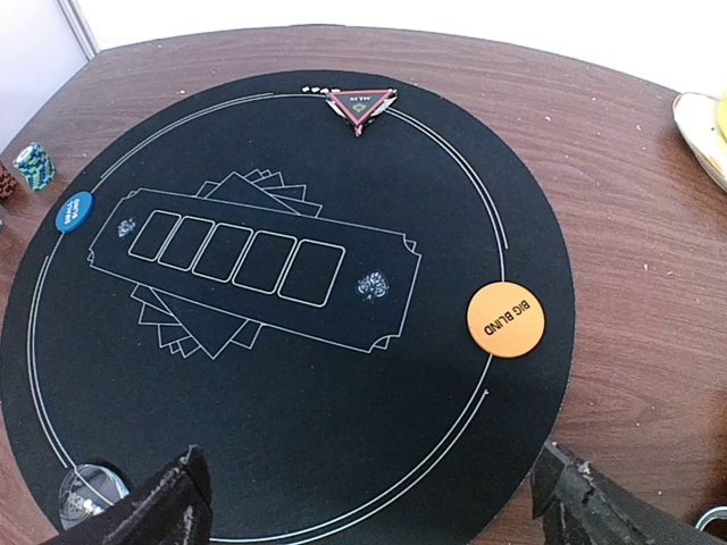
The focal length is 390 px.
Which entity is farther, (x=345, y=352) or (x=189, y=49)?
(x=189, y=49)

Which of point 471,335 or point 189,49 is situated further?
point 189,49

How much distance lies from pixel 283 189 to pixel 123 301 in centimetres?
15.2

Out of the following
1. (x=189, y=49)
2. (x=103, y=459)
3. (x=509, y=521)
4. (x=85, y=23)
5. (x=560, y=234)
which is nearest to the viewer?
(x=509, y=521)

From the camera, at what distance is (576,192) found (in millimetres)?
277

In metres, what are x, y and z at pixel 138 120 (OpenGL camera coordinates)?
(-0.273, 0.176, -0.376)

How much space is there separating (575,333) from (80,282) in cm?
37.6

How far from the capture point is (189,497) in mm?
78

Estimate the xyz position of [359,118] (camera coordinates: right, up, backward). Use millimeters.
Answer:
(-8, 130, -316)

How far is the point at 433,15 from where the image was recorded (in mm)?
419

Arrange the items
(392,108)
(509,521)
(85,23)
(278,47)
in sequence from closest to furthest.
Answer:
(509,521)
(392,108)
(278,47)
(85,23)

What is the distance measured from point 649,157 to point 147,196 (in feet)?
1.560

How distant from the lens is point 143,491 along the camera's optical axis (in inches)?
2.57

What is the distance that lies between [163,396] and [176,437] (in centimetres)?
2.9

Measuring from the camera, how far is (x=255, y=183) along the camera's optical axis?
0.297 metres

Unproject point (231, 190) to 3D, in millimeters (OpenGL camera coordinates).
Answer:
(-112, 65, -296)

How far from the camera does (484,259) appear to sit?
9.77 inches

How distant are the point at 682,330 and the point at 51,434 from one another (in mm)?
459

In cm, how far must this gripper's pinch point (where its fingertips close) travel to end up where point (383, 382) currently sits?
11.9

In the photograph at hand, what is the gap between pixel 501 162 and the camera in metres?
0.294

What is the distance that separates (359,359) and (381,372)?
0.59 inches

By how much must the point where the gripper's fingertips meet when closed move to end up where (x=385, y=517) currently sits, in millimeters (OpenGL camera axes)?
(7, -74, -80)

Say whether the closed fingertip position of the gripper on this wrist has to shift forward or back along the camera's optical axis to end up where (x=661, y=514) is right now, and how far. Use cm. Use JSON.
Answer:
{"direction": "back", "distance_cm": 4.3}

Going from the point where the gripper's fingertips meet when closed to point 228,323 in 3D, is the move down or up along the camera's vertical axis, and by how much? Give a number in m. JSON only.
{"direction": "up", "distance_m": 0.020}

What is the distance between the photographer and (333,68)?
0.389m

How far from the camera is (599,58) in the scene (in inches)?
15.27

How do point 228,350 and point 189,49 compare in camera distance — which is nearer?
point 228,350
